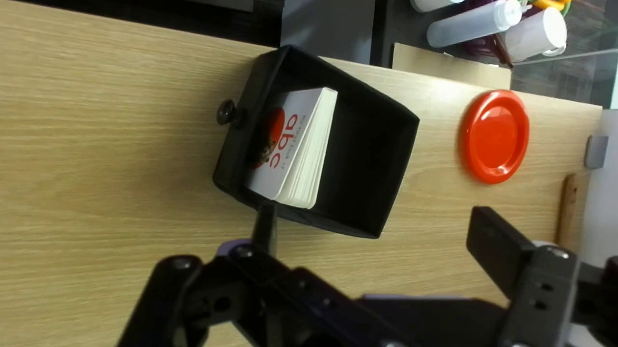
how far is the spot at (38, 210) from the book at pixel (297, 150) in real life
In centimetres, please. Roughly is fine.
Approx. 21cm

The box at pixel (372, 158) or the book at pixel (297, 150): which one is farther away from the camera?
The box

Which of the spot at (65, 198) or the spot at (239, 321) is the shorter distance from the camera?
The spot at (239, 321)

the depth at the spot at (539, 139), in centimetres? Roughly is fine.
Approx. 56cm

